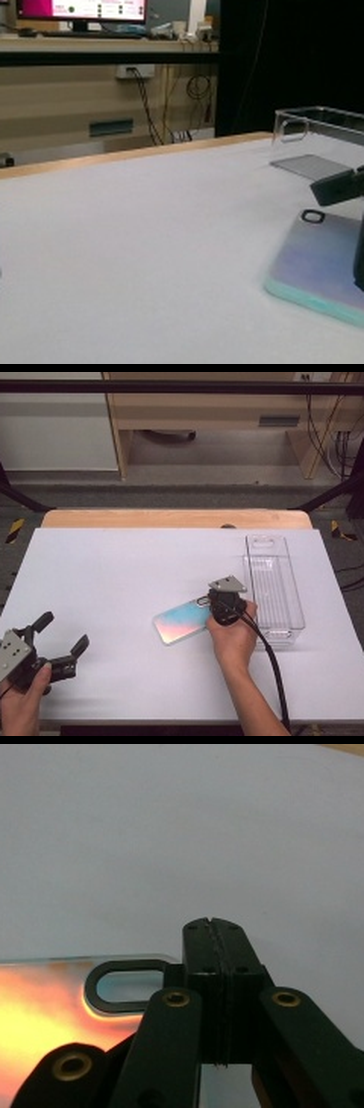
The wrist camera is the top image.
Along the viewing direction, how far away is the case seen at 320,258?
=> 32.2 centimeters
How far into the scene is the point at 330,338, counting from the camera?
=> 24.0 centimeters
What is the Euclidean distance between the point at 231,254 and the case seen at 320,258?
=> 7.0 centimeters
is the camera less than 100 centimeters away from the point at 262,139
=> Yes
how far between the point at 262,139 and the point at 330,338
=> 47.2 centimeters
